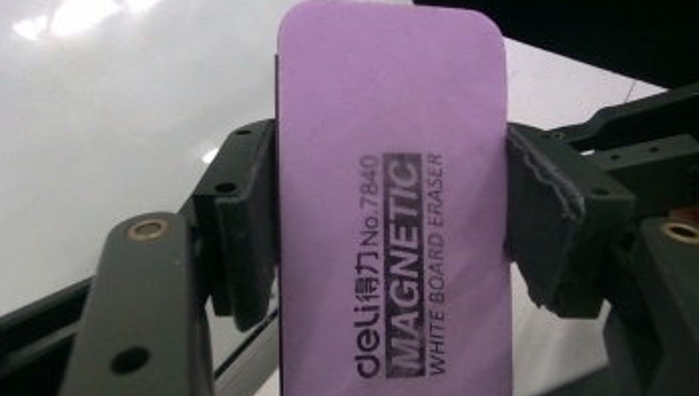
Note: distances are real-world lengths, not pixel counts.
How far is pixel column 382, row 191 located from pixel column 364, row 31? 3.8 cm.
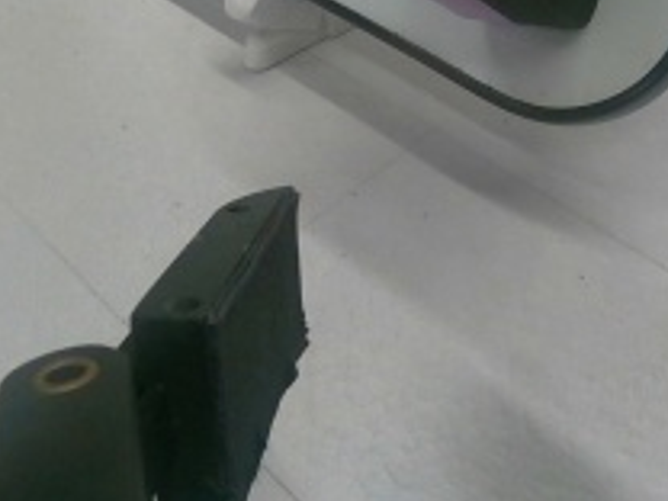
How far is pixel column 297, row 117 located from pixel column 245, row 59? 2.8 cm.
